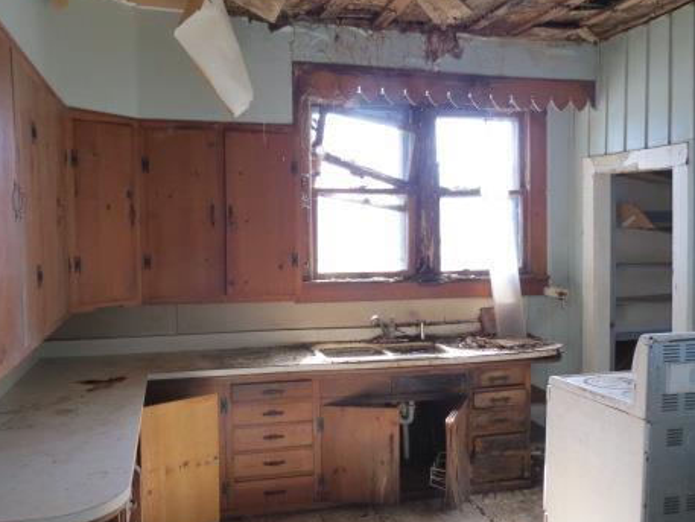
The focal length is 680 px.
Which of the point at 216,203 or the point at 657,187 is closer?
the point at 216,203

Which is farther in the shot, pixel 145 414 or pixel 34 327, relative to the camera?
pixel 145 414

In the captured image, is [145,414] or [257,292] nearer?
[145,414]

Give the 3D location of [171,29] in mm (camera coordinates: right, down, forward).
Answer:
(-987, -1293, 3824)

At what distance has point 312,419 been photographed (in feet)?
12.0

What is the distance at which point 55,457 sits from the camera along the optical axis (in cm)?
216

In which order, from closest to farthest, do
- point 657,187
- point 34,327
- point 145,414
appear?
point 34,327, point 145,414, point 657,187

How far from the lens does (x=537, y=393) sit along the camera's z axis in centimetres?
454

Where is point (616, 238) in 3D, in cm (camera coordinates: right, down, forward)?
(190, -16, 474)

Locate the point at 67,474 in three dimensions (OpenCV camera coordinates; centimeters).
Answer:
(-82, 63, 200)

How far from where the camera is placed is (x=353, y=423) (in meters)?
3.68

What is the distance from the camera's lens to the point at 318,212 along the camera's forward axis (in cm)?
423

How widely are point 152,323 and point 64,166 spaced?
1.16 meters

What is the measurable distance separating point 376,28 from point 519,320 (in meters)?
2.02

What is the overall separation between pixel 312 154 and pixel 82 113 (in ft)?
4.53

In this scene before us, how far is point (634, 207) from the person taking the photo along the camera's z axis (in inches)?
187

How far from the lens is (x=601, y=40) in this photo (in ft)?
14.1

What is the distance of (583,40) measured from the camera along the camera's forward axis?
171 inches

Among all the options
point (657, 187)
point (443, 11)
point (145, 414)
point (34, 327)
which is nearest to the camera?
point (34, 327)

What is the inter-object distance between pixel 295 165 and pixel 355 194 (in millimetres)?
462

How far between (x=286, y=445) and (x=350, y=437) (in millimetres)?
349

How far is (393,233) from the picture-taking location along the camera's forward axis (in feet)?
14.4

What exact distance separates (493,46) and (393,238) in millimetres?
1387
